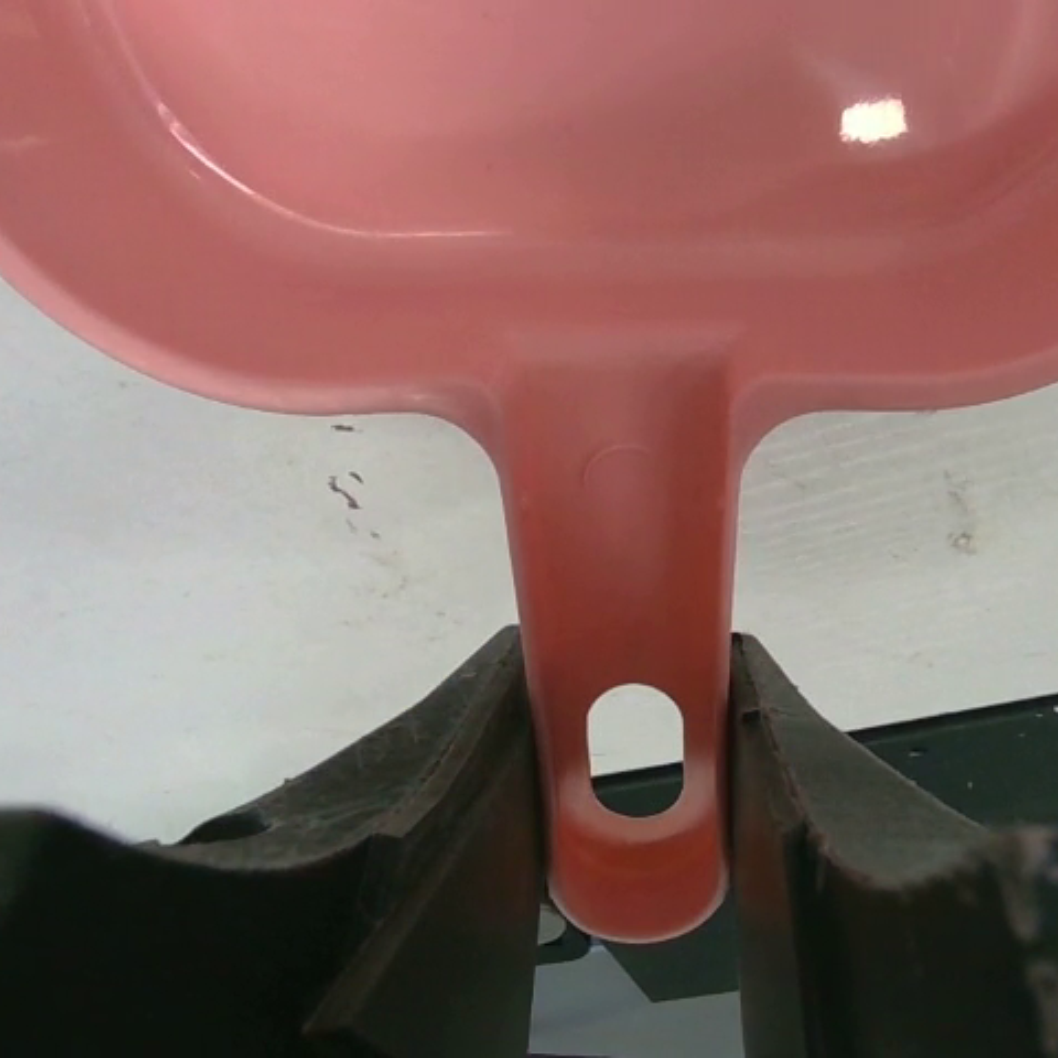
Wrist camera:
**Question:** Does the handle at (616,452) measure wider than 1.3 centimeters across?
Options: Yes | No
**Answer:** Yes

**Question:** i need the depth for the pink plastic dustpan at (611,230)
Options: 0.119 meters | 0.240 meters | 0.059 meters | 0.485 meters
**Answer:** 0.119 meters

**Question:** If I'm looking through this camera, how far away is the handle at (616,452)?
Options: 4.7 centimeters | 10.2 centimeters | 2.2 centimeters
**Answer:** 10.2 centimeters

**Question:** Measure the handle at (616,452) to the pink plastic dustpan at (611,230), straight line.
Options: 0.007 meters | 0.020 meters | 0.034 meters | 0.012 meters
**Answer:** 0.034 meters

